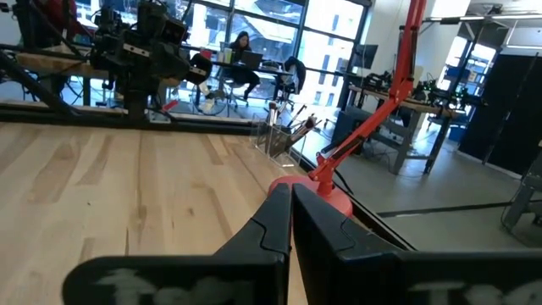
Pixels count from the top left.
What's the range from the camera to the point at (394, 99)? -> Around 0.49 metres.
Tell me the distance from the camera to the point at (459, 198). -> Around 2.88 metres.
In terms of depth, which comes first from the camera: the point at (74, 222) or the point at (276, 60)? -> The point at (74, 222).
Find the depth of the point at (500, 20). -> Around 4.12 metres.
Tell me the distance from the camera to the point at (471, 144). -> Around 4.40 metres.
From the point at (276, 60), how far is the point at (459, 198)? -> Around 3.53 metres.
Could you estimate how far the point at (99, 234) is from the camera? -> Around 0.33 metres.
